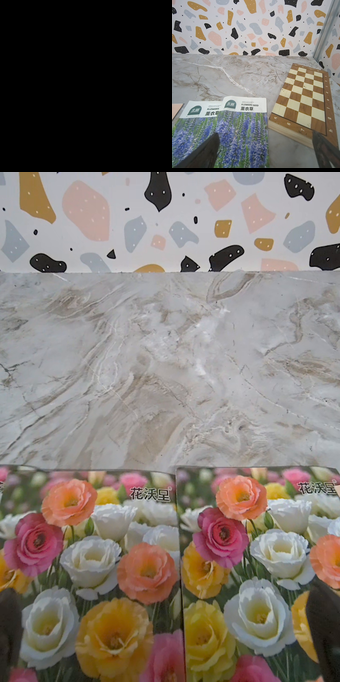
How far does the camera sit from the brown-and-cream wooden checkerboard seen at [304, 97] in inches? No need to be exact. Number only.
9

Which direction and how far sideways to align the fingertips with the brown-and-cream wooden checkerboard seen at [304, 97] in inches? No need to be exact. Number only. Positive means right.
4

